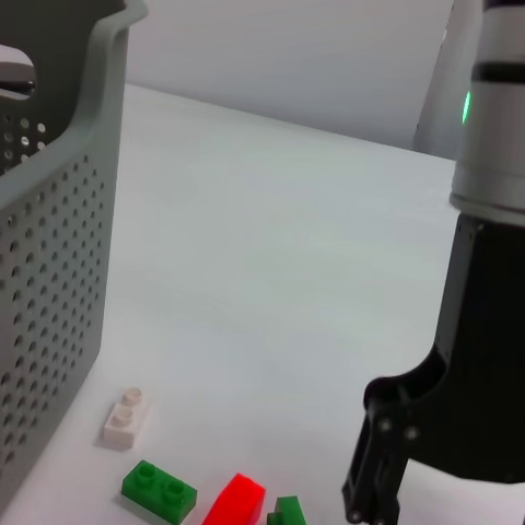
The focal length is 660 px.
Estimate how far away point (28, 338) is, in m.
0.257
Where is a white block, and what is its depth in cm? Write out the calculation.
Location: (128, 415)
Edges: (114, 446), (138, 389)
Size in pixels = sqrt((138 - 114)**2 + (446 - 389)**2) = 62 px
Real size ~ 3.1 cm
Distance from the camera = focal length * real size / size in pixels = 660 * 3.1 / 62 = 33.0 cm
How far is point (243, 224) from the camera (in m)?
0.547
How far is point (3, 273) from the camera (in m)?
0.224
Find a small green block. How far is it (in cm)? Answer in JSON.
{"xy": [150, 487], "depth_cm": 30.1}
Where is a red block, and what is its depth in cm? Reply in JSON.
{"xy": [237, 505], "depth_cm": 28.9}
